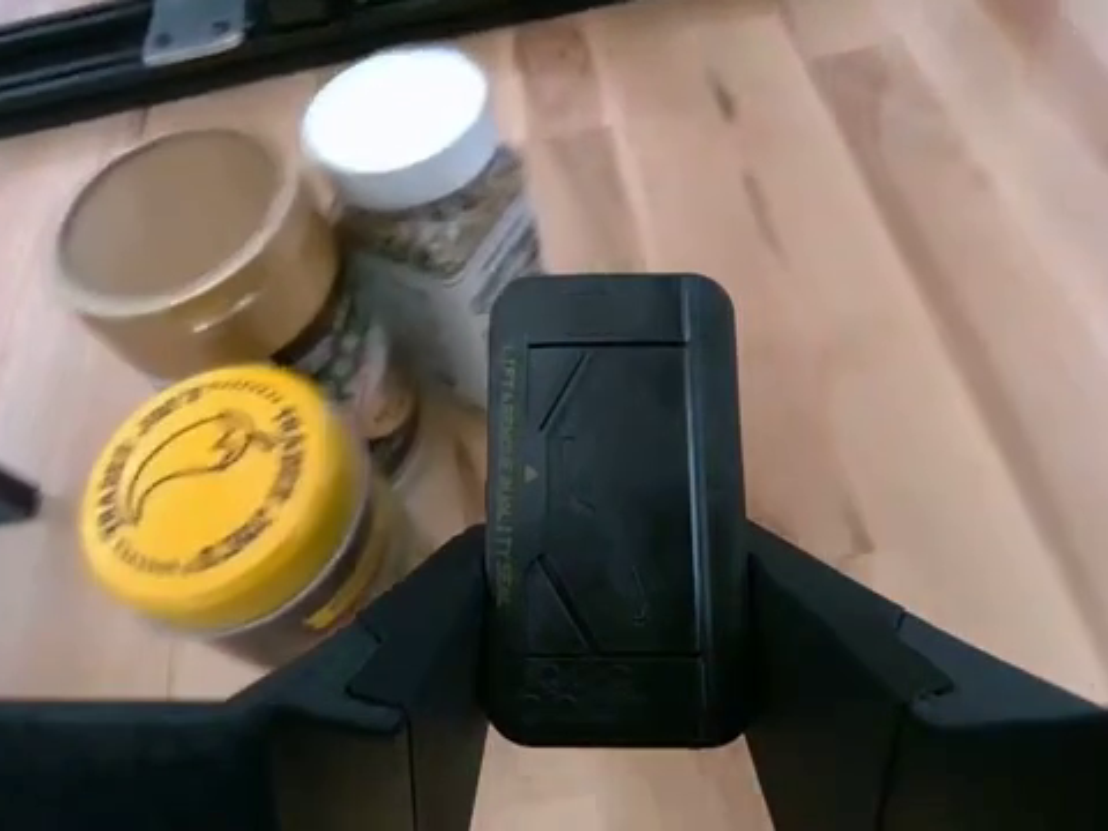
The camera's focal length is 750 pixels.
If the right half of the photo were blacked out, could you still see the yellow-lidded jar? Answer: Yes
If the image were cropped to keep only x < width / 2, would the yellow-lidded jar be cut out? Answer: No
